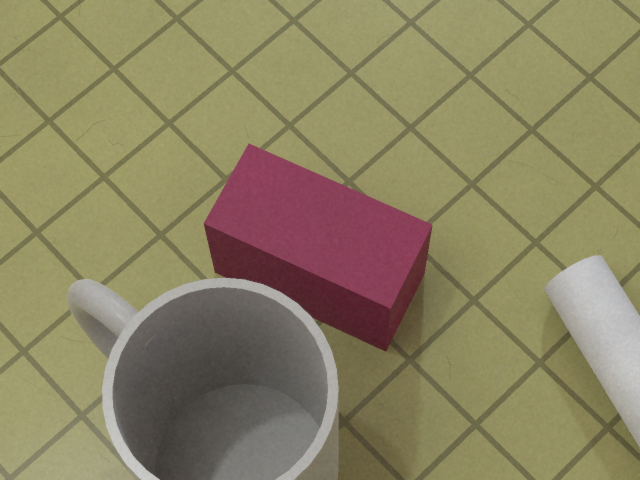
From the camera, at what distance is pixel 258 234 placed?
491mm

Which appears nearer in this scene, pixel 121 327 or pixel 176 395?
pixel 121 327

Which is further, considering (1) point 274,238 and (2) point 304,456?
(1) point 274,238

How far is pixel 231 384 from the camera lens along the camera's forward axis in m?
0.516

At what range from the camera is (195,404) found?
20.24 inches

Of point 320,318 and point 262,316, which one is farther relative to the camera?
point 320,318

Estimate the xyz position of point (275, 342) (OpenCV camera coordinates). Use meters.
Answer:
(-0.015, 0.033, 0.460)

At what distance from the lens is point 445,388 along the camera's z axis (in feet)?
1.705

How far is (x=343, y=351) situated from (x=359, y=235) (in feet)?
0.184

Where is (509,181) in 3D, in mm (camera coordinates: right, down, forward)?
(74, -23, 551)

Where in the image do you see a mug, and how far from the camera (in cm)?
[214,382], 50.9 cm

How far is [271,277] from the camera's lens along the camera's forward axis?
511mm

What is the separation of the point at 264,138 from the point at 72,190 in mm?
78

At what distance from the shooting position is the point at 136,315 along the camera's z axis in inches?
16.45

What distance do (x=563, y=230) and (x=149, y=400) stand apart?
17.7cm

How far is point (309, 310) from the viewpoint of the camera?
0.524 meters

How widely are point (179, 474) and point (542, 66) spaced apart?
21.8cm

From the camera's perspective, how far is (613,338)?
50.0cm
